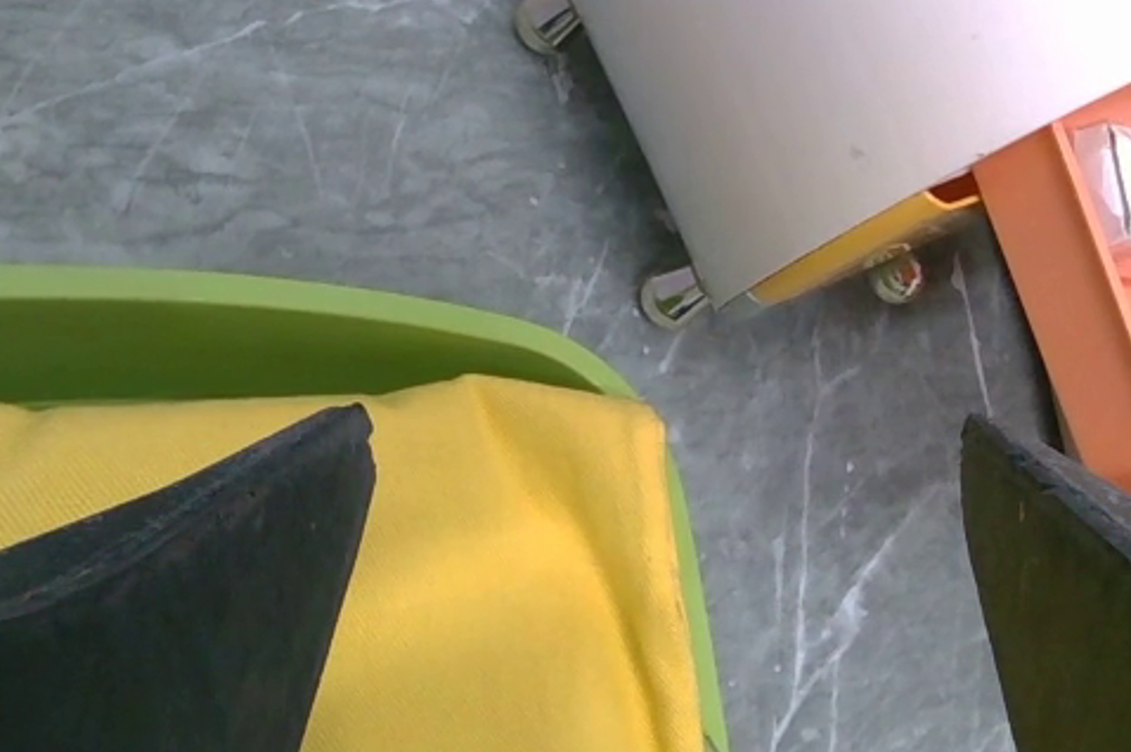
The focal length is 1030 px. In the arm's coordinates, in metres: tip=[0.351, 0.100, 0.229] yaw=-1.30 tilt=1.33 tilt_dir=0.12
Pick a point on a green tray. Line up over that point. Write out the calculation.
Green tray: at (31, 336)
Going straight down, the gripper lands at: (392, 562)
Error right in the image ~ -0.089 m
Error up in the image ~ 0.045 m
Image right, in the arm's axes = (cos(yaw), sin(yaw)) = (cos(-1.30), sin(-1.30)) = (0.267, -0.964)
Image up, in the arm's axes = (-sin(yaw), cos(yaw)) = (0.964, 0.267)
Move = error right * image right + error up * image up = -0.089 * (0.267, -0.964) + 0.045 * (0.964, 0.267) = (0.020, 0.098) m
Goal = tip + move = (0.351, 0.100) + (0.020, 0.098) = (0.371, 0.198) m
Length of the move = sqrt(0.020**2 + 0.098**2) = 0.100 m
Already lined up (within 0.02 m)? 0.100 >= 0.02, so no
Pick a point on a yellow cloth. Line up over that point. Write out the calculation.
Yellow cloth: at (500, 750)
Going straight down, the gripper lands at: (392, 562)
Error right in the image ~ 0.033 m
Error up in the image ~ -0.043 m
Image right, in the arm's axes = (cos(yaw), sin(yaw)) = (cos(-1.30), sin(-1.30)) = (0.267, -0.964)
Image up, in the arm's axes = (-sin(yaw), cos(yaw)) = (0.964, 0.267)
Move = error right * image right + error up * image up = 0.033 * (0.267, -0.964) + (-0.043) * (0.964, 0.267) = (-0.033, -0.043) m
Goal = tip + move = (0.351, 0.100) + (-0.033, -0.043) = (0.318, 0.057) m
Length of the move = sqrt((-0.033)**2 + (-0.043)**2) = 0.054 m
Already lined up (within 0.02 m)? 0.054 >= 0.02, so no
